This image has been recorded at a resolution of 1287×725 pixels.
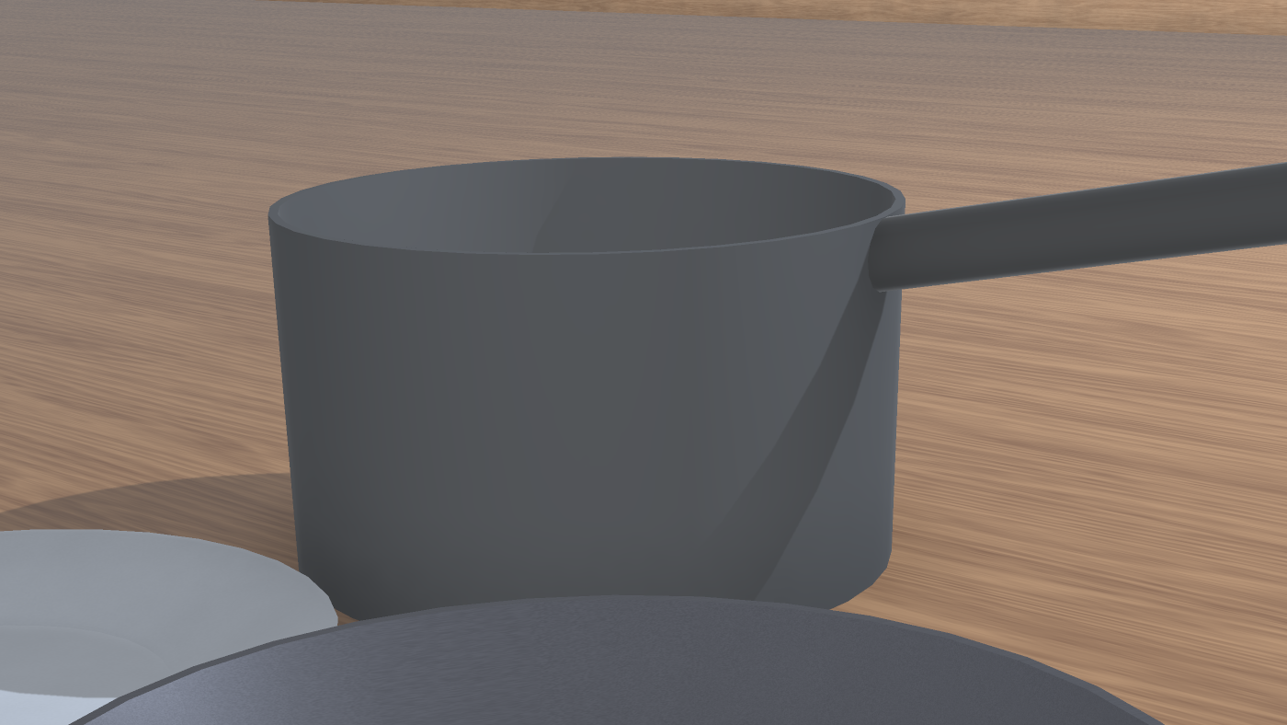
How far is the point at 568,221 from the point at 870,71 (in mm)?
1629

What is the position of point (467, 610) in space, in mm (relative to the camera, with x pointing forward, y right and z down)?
(476, -42, 59)

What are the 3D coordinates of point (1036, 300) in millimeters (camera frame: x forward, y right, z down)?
(1036, 203, -32)

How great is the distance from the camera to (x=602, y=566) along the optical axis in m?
0.56

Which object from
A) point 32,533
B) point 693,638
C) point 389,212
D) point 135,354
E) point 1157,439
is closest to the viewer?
point 693,638

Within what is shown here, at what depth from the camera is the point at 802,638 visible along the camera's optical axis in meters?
0.47

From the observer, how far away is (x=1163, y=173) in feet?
4.83

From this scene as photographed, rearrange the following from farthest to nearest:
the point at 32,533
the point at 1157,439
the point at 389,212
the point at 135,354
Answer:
the point at 135,354 → the point at 1157,439 → the point at 389,212 → the point at 32,533

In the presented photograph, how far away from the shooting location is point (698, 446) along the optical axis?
1.835ft

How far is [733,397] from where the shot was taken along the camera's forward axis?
56.0cm

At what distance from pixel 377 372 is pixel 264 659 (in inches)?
5.22

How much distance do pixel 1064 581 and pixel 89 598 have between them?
0.969ft

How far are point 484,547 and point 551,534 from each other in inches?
0.80

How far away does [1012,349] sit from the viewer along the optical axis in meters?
0.93

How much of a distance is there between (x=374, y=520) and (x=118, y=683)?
86 mm

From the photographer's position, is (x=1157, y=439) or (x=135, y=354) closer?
(x=1157, y=439)

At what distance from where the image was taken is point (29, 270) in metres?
1.17

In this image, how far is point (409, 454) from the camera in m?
0.57

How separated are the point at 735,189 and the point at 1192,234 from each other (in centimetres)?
21.2

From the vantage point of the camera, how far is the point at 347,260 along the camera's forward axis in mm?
566

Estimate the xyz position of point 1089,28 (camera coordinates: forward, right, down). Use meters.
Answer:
(2.908, 0.646, -0.484)

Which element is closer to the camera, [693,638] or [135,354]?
[693,638]
